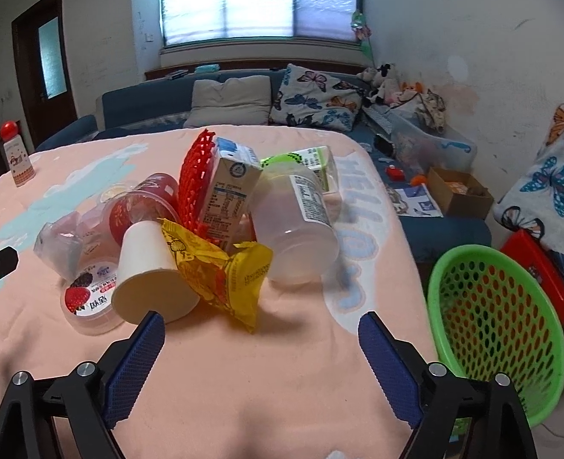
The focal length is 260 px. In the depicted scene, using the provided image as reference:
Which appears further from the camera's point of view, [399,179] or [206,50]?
[206,50]

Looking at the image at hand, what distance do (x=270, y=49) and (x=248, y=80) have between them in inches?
32.63

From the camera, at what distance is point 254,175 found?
230mm

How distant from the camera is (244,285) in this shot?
17.6 centimetres

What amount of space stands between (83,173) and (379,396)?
660mm

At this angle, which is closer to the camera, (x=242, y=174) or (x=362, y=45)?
(x=242, y=174)

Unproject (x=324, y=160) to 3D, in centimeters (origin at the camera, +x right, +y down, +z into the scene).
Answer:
(4.9, -7.8, 29.2)

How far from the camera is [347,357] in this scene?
0.632 feet

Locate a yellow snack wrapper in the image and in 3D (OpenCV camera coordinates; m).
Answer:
(225,274), at (-0.038, 0.030, 0.172)

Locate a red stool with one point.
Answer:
(536,266)

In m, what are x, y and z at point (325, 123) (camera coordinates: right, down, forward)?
(0.291, -0.699, 1.623)

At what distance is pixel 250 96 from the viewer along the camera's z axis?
1.694 metres

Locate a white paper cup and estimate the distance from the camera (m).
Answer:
(150, 274), 0.174 m

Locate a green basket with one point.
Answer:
(493, 317)

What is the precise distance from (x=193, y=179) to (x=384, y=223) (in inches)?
9.81

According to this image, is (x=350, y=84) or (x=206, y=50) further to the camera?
(x=206, y=50)

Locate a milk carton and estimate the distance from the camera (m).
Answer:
(229,189), 0.231 m

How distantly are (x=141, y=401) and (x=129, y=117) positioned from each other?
7.444 feet

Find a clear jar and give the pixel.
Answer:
(297,227)

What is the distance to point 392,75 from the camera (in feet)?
4.926

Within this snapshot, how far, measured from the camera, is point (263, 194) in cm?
24.2

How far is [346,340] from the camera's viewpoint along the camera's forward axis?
0.675ft

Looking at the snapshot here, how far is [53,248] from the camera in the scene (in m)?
0.186
